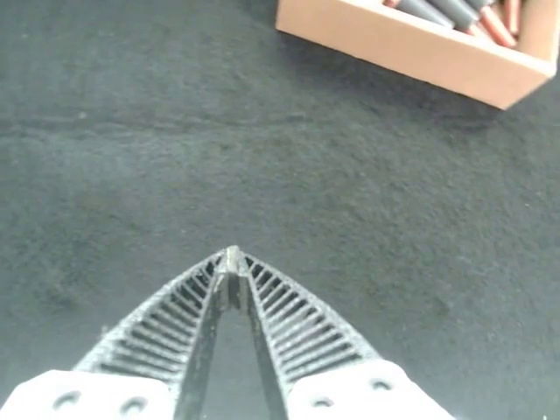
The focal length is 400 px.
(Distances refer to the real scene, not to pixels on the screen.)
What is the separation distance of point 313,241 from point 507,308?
0.353 ft

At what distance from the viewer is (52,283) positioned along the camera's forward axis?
0.601 ft

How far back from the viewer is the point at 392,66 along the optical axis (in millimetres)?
224

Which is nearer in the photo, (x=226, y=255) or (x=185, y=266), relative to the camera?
(x=226, y=255)

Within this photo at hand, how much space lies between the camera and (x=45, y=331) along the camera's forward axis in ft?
0.582

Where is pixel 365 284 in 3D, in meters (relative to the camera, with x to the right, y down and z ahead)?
(0.047, 0.041, 0.201)

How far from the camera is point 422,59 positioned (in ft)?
0.684

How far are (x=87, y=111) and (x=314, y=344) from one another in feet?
0.578

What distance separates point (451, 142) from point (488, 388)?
13.0cm

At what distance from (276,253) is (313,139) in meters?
0.066

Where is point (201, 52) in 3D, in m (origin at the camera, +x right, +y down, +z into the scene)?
(-0.039, -0.085, 0.223)

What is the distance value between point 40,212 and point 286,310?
0.485 feet

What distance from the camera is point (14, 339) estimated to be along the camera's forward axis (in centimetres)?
17.6

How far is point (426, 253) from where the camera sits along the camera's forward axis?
8.24 inches

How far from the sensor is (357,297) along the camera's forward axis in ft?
0.653

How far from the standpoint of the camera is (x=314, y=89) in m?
0.225

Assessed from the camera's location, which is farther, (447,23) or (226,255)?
(447,23)

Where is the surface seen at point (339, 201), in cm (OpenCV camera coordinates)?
(3.6, -0.2, 21.0)

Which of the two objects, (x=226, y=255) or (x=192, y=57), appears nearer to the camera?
(x=226, y=255)

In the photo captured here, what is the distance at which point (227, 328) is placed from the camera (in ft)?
0.612

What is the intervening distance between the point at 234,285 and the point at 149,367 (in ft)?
0.135
